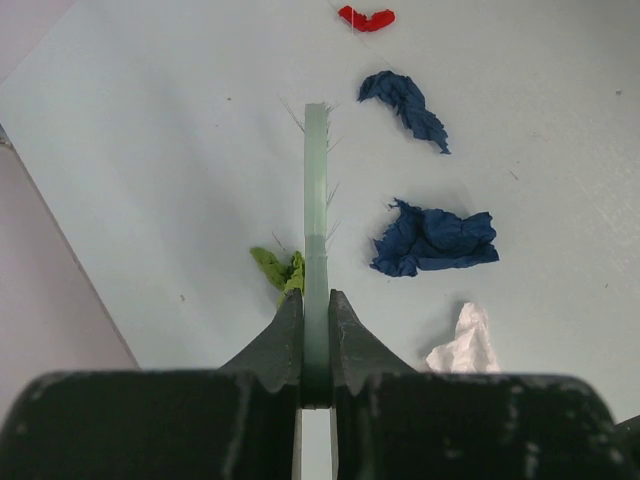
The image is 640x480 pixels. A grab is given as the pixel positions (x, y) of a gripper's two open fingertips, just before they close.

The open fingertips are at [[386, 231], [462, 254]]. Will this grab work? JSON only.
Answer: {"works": false, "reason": "finger_hits_object"}

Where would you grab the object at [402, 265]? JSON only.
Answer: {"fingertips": [[428, 277], [435, 199]]}

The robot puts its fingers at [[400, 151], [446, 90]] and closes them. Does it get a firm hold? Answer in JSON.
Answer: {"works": true}

